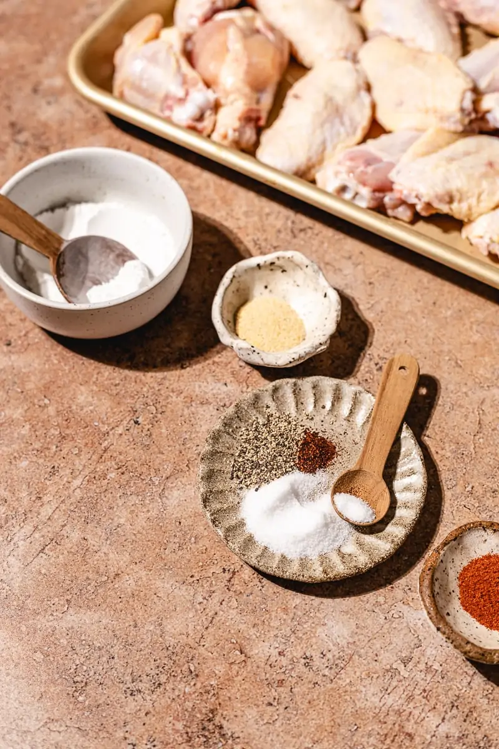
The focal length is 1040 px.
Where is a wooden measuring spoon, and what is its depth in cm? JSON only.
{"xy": [380, 437], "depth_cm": 54.1}
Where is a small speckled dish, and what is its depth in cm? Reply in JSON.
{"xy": [349, 437], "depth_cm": 55.3}
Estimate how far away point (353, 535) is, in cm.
52.5
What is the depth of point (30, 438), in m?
0.569
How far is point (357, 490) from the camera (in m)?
0.530
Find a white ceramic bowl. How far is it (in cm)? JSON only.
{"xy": [288, 288], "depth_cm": 59.8}
